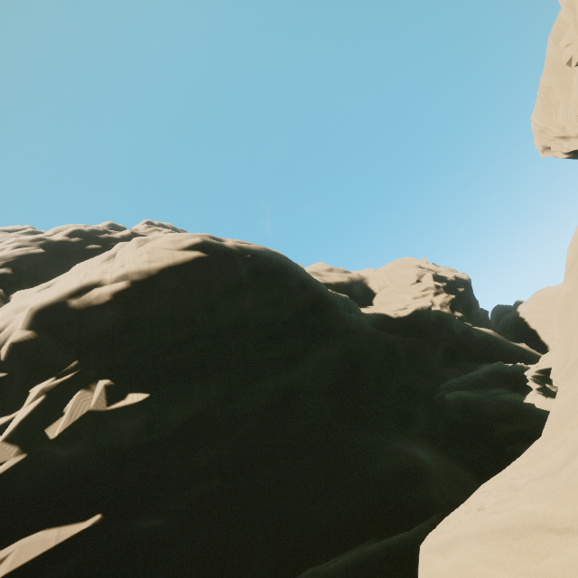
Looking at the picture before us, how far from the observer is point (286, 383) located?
86.6 ft

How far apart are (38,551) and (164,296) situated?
1583 centimetres

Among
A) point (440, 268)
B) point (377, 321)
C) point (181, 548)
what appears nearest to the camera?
point (181, 548)

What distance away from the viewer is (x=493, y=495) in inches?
259

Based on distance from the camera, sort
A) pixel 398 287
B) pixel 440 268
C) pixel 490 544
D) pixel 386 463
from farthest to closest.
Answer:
1. pixel 440 268
2. pixel 398 287
3. pixel 386 463
4. pixel 490 544

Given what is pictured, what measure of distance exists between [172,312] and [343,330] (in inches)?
721

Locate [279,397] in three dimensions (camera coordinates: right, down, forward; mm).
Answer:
(-817, 9373, 24891)

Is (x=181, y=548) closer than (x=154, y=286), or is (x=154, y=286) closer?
(x=181, y=548)

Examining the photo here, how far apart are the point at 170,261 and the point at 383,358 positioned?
2588 centimetres

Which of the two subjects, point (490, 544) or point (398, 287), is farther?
point (398, 287)

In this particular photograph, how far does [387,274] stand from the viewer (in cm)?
6750

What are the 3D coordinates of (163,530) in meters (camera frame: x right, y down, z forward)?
(-7.40, 14.18, 16.97)

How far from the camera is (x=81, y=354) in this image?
20.0m

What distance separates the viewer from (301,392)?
2617 centimetres

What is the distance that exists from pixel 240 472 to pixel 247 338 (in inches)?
443

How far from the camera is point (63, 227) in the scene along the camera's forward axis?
47.8 metres

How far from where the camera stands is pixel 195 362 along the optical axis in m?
21.9

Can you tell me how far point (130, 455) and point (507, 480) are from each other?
19.1 meters

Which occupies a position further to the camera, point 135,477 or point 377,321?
point 377,321

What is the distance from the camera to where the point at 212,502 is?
1764 cm

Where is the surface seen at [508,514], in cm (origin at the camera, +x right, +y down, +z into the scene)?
(366, 377, 483)

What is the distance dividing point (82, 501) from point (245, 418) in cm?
1009

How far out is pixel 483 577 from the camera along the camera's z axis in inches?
177
